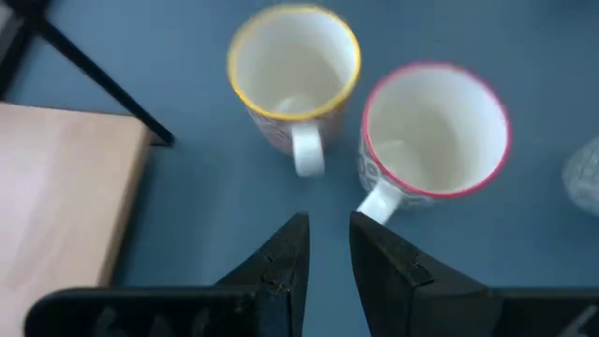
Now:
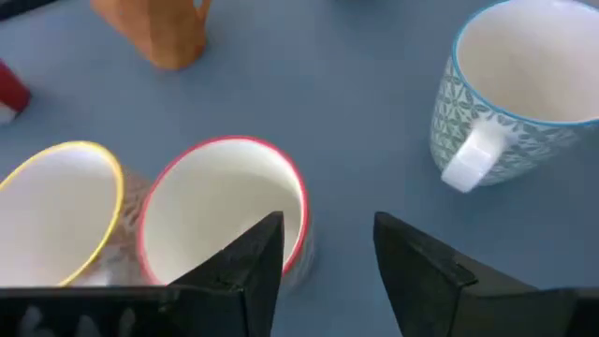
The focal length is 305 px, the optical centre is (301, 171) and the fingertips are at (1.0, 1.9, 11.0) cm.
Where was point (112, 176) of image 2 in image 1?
[351, 59]
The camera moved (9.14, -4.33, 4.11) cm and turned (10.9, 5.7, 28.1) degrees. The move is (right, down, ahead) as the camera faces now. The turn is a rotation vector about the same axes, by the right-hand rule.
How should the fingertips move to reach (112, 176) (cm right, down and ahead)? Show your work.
In image 1: (351, 59)
Lens distortion: small
Without the rotation = (351, 59) rotated by (-10.9, -5.7, -28.1) degrees = (278, 117)
Shift in x = 278 - 112 = 166 px
Pixels from centre = 278 - 301 = -23 px
Depth = (focal length * move right - pixels from centre * move ahead) / shift = (305 * 9.14 - (-23) * 4.11) / 166 = (2787.7 - (-94.53)) / 166 = 2882.23 / 166 = 17.4 cm
Right of the camera ≈ -11.0 cm
Down from the camera ≈ 0.3 cm
From the fingertips = (right, down, depth) - fingertips = (-11.0, 0.3, 17.4) - (1.0, 1.9, 11.0) = (-12.0, -1.6, 6.4) cm
Between the fingers? no
